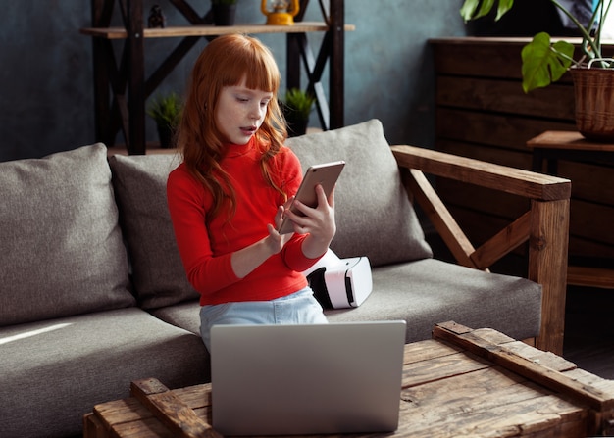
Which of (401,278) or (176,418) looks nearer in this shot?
(176,418)

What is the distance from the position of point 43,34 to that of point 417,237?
1662 mm

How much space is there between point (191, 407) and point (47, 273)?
824mm

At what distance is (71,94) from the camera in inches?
139

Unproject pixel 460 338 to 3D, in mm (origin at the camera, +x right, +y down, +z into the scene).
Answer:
(323, 252, 1894)

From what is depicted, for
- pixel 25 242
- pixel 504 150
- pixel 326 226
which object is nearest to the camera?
pixel 326 226

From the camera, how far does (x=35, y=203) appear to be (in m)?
2.26

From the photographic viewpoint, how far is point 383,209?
272 centimetres

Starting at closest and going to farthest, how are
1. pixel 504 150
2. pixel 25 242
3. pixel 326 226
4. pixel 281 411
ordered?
pixel 281 411 → pixel 326 226 → pixel 25 242 → pixel 504 150

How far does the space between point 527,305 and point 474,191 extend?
1985 mm

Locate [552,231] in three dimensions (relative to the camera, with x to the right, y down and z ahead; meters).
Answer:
(0.68, 0.04, 2.49)

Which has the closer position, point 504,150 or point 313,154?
point 313,154

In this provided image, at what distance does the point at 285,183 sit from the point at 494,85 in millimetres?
2410

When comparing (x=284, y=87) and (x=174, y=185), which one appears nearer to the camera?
(x=174, y=185)

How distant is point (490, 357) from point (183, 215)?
695mm

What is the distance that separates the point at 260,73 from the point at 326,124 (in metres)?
1.78

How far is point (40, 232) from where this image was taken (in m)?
2.24

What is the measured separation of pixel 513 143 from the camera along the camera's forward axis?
4148 mm

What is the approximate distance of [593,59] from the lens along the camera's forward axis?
314 cm

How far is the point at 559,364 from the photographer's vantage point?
1.79 meters

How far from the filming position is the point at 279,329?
1.34 metres

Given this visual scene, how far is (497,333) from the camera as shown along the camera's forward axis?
196 centimetres

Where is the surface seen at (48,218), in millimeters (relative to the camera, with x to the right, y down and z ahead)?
(-650, -2, 2264)
